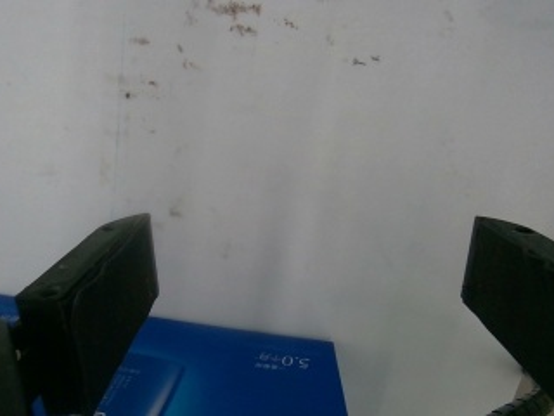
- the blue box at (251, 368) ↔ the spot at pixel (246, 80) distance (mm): 168
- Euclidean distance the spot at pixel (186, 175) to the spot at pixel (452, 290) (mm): 189
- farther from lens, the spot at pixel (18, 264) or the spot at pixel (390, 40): spot at pixel (18, 264)
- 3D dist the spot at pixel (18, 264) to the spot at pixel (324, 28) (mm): 247
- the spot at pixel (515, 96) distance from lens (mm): 220
